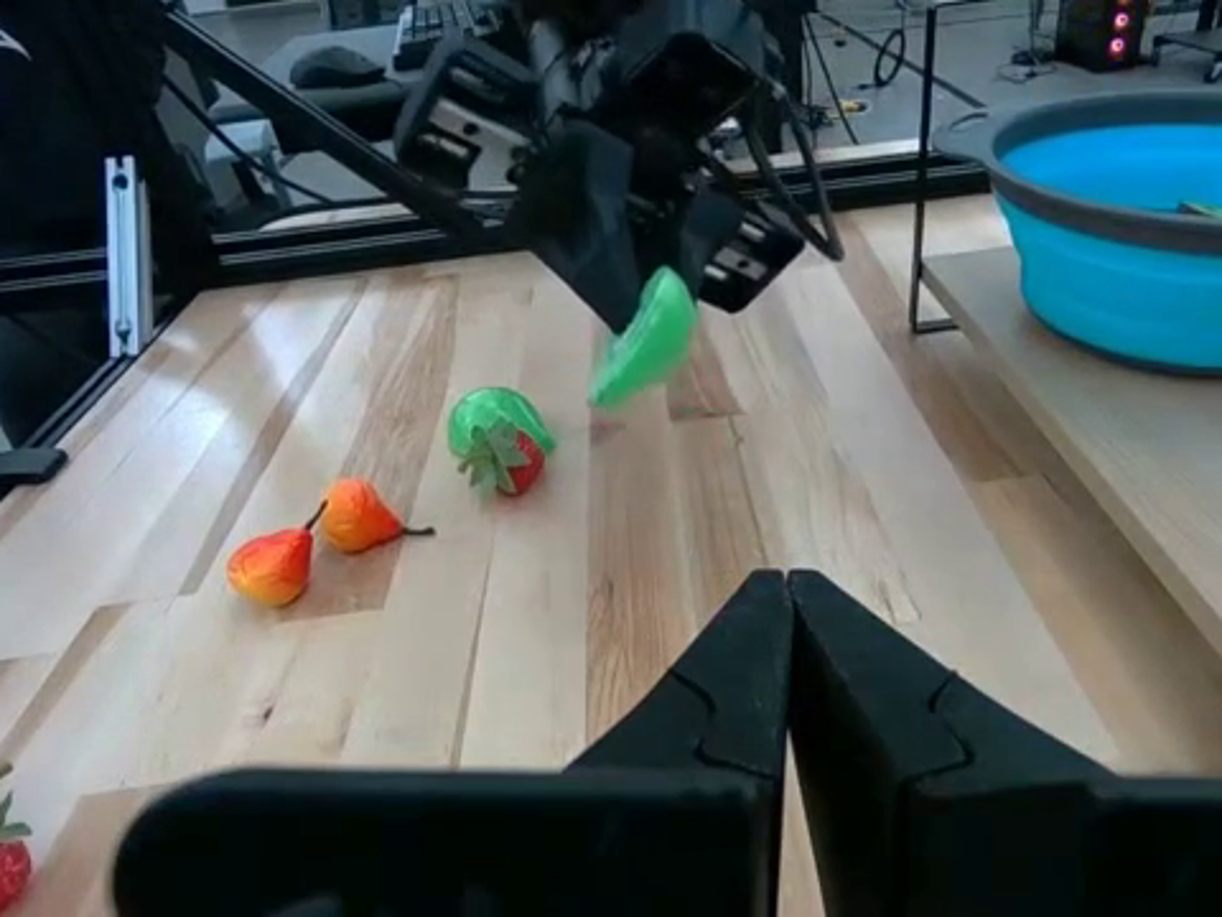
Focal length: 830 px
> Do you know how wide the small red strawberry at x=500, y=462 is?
3.7 cm.
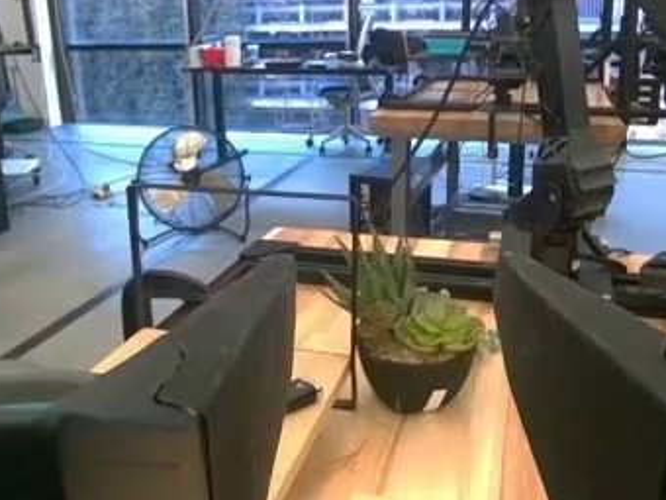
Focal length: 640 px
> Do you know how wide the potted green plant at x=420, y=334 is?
11.9 cm.
